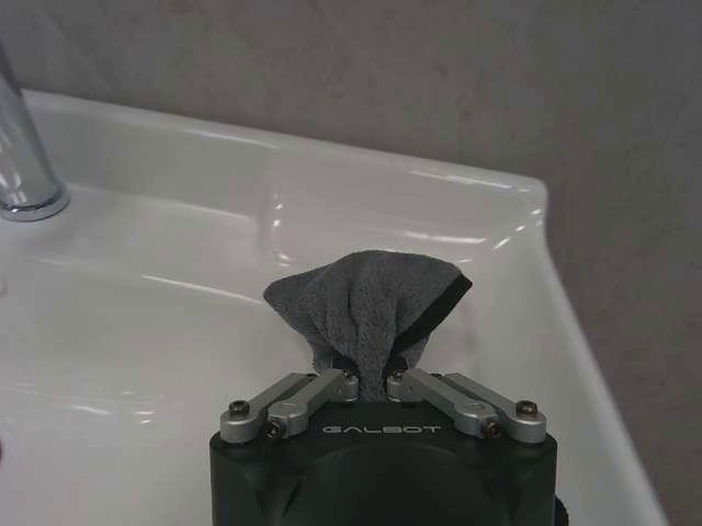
Q: distance from camera to the towel seen at (369,301)?
a. 105 mm b. 198 mm
A: b
Q: What depth would a depth sensor at the camera report for point (108,159)?
a. 208 mm b. 355 mm
A: b
Q: Is point (553,233) farther from the camera than the washbasin seen at (328,164), or is it the other way around?
a. the washbasin seen at (328,164) b. point (553,233)
A: b
Q: Please tell me the depth of point (648,225) as seen from the camera.
a. 377 mm b. 248 mm c. 575 mm
A: a
